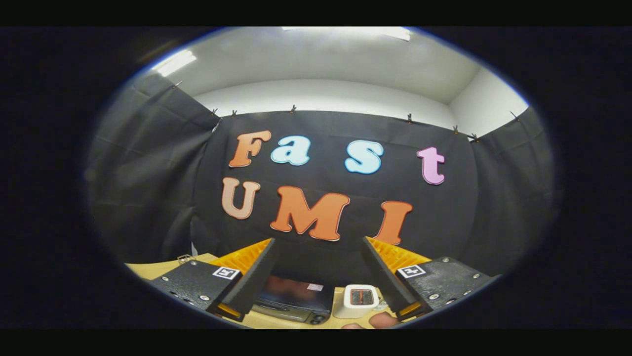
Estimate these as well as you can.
point (x=220, y=286) range from camera: 5.5 cm
point (x=212, y=272) range from camera: 6.6 cm
spatial distance point (x=220, y=286) to point (x=212, y=272): 1.7 cm
